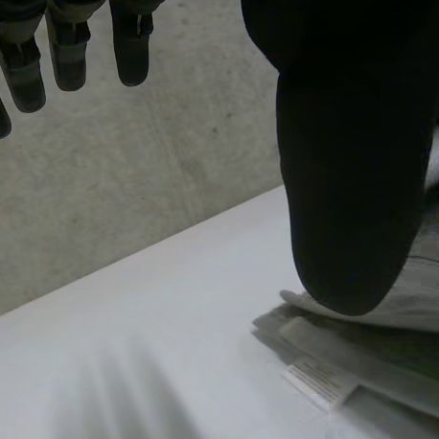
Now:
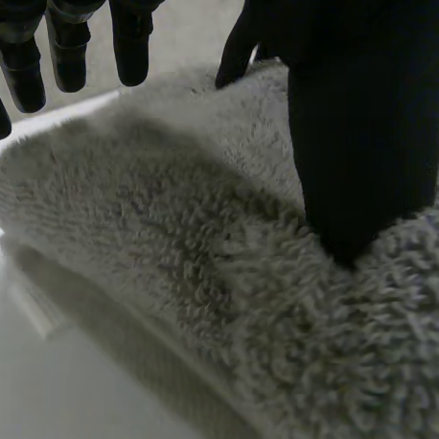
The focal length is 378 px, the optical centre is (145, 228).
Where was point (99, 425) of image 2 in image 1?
out of view
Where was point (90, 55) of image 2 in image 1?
[238, 168]
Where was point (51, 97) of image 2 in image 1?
[208, 206]
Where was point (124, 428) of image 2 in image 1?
out of view
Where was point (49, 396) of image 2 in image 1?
out of view
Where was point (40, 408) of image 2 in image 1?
out of view
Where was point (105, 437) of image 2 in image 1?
out of view
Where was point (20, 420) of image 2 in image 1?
out of view
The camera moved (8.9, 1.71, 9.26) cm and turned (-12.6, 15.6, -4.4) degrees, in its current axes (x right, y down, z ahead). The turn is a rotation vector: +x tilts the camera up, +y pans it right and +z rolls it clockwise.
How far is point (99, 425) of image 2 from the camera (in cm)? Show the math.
In image 1: out of view, so can't triangulate
Depth: about 24.2 cm
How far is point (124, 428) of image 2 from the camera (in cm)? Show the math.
In image 1: out of view, so can't triangulate
Depth: about 23.9 cm
